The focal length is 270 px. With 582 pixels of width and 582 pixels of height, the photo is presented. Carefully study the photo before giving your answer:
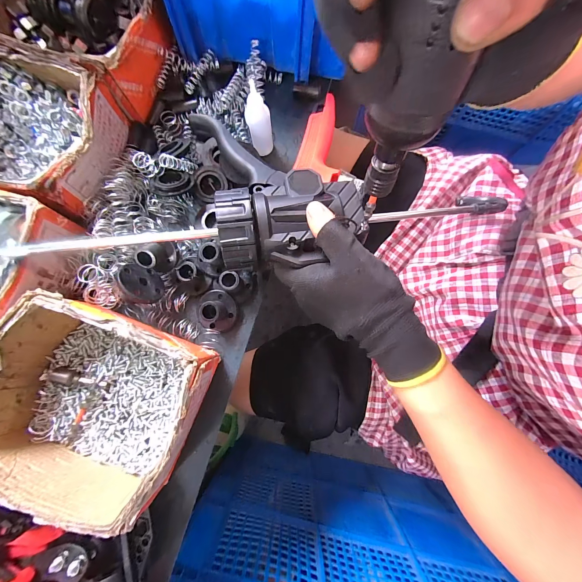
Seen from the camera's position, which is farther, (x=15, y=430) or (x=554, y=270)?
(x=15, y=430)

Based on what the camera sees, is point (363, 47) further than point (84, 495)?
No

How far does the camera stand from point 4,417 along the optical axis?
23.7 centimetres

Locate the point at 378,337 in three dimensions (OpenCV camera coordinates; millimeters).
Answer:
(65, 34, 201)

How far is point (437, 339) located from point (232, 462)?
0.560m

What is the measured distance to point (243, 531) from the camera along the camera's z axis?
440 millimetres

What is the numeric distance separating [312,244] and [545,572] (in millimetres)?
266

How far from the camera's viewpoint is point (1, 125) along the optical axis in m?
0.294

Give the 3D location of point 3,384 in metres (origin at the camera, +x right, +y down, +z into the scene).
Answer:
(-0.241, 0.079, 0.229)

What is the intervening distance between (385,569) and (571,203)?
1.875ft

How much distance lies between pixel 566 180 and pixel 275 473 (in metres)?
0.706

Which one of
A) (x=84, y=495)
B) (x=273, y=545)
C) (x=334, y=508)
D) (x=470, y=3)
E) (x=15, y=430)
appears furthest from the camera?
(x=334, y=508)

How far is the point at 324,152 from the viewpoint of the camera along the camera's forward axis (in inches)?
10.47

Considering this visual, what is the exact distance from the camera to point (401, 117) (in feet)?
0.411

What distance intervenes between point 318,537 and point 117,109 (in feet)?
2.244

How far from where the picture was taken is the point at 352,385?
362 mm

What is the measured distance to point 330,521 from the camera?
0.504 meters

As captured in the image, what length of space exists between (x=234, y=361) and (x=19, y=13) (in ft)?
1.435

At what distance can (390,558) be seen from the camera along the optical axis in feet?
1.515

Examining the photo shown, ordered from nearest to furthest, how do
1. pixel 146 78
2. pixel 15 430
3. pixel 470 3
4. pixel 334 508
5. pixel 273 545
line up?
pixel 470 3, pixel 15 430, pixel 146 78, pixel 273 545, pixel 334 508

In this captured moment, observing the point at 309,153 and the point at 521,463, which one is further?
the point at 309,153

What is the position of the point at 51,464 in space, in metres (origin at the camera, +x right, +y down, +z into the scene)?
(-0.205, 0.148, 0.233)

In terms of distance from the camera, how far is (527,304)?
0.209 m
